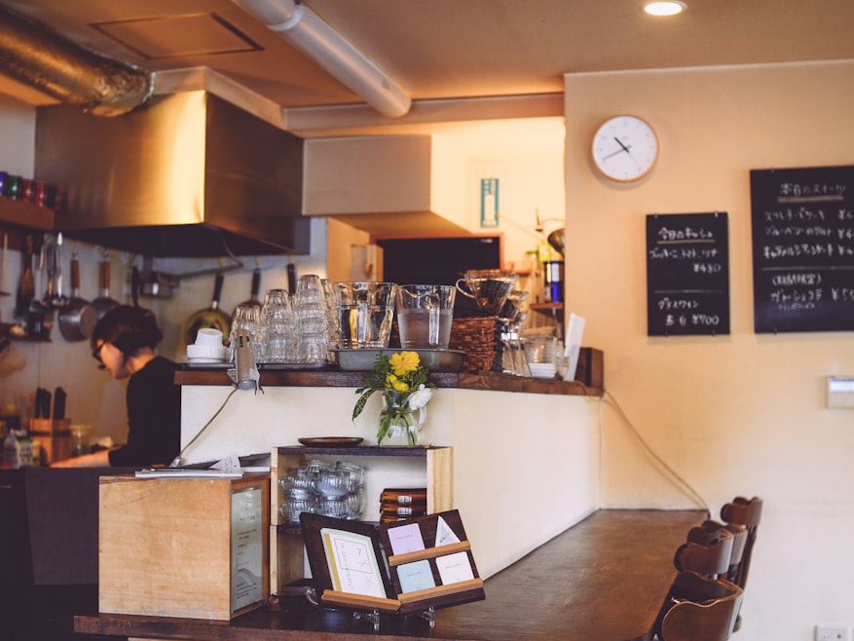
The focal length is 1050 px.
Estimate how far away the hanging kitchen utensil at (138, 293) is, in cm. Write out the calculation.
Endpoints: (135, 264), (156, 326)
Physical size ≈ 33.6 cm
Size in pixels = √((156 − 135)² + (326 − 264)²) = 65 px
Distance = focal length × physical size / size in pixels = 1050 × 33.6 / 65 = 542.8 cm
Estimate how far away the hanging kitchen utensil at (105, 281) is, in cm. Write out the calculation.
Endpoints: (103, 252), (114, 307)
Physical size ≈ 27.3 cm
Size in pixels = √((114 − 103)² + (307 − 252)²) = 56 px
Distance = focal length × physical size / size in pixels = 1050 × 27.3 / 56 = 511.9 cm
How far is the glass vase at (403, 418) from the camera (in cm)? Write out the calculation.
Endpoints: (415, 390), (415, 445)
Physical size ≈ 11.0 cm
Size in pixels = 445 − 390 = 55 px
Distance = focal length × physical size / size in pixels = 1050 × 11.0 / 55 = 210.0 cm
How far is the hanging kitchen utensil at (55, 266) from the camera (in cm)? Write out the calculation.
Endpoints: (58, 232), (58, 310)
Physical size ≈ 36.1 cm
Size in pixels = 310 − 232 = 78 px
Distance = focal length × physical size / size in pixels = 1050 × 36.1 / 78 = 486.0 cm
